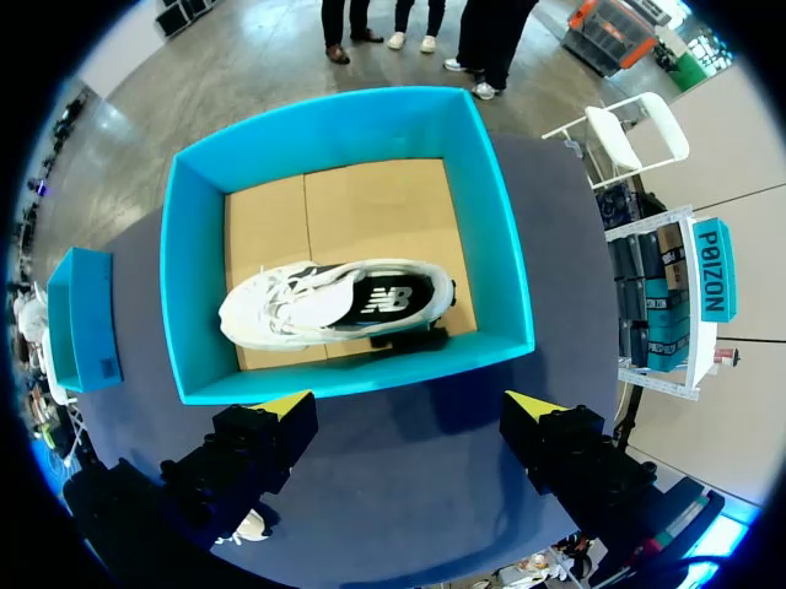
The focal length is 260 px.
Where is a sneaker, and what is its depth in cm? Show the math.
Pixel: (299, 306)
Edge pixels: (330, 267), (343, 340)
Apparent size = √((343 - 330)² + (340 - 267)²) = 74 px
True size ≈ 7.2 cm
Depth = focal length × true size / apparent size = 260 × 7.2 / 74 = 25.3 cm
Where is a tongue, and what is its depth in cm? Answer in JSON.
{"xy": [326, 303], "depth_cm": 22.6}
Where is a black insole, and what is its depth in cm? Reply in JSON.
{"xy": [386, 300], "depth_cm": 29.6}
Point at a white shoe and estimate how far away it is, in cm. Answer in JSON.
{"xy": [482, 91], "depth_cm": 114.9}
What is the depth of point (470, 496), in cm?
35.5
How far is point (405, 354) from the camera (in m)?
0.29
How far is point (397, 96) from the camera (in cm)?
21.9
